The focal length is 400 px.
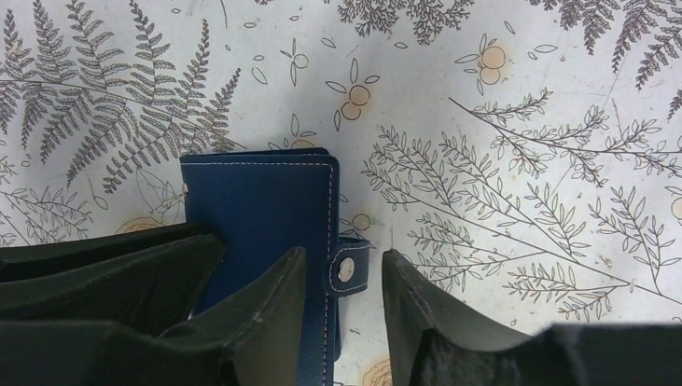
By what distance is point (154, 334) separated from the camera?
0.158 metres

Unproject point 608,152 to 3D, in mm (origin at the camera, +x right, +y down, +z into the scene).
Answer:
(117, -18, 175)

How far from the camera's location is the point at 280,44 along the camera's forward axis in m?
0.190

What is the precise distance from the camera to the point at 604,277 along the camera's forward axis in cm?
17.9

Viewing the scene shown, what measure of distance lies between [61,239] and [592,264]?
0.870ft

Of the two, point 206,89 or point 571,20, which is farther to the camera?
point 206,89

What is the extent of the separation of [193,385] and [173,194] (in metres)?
0.169

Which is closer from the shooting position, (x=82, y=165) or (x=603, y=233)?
(x=603, y=233)

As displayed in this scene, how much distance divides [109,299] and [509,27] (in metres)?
0.192

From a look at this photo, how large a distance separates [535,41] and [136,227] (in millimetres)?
209

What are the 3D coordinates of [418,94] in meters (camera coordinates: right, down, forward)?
(0.035, -0.044, 0.183)

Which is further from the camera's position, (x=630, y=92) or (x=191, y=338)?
(x=630, y=92)

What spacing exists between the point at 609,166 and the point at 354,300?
130 mm

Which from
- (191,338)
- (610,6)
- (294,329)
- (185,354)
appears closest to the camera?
(185,354)

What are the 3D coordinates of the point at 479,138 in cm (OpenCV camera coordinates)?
(6.2, -2.4, 18.1)

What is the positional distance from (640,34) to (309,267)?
0.557 feet

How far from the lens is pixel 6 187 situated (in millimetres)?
215

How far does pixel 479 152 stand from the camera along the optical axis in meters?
0.182

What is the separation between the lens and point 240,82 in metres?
0.193

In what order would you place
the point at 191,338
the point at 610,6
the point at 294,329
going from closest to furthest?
1. the point at 191,338
2. the point at 294,329
3. the point at 610,6

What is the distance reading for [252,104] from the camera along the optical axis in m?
0.194

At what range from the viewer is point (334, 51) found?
187mm

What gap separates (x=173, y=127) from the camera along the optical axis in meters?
0.200
